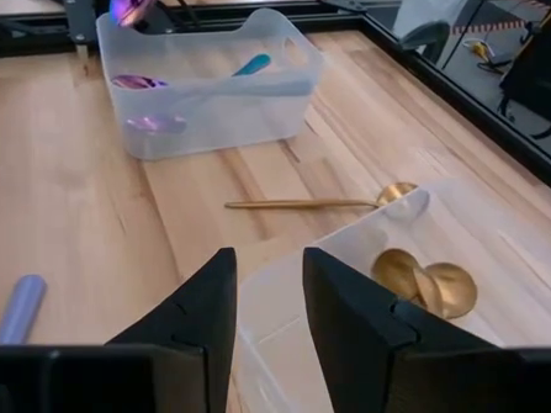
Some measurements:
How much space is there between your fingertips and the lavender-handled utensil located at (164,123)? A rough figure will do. 26 cm
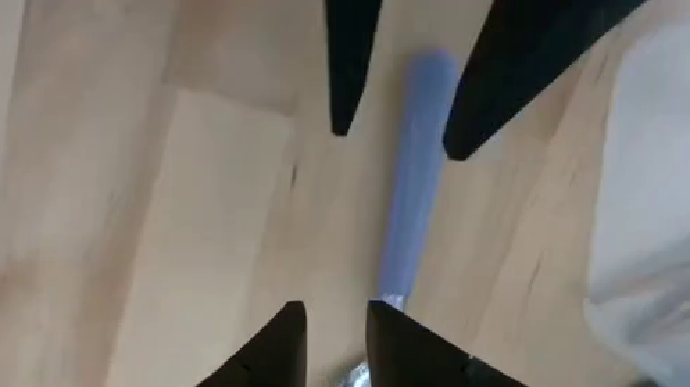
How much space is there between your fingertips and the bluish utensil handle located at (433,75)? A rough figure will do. 9 cm
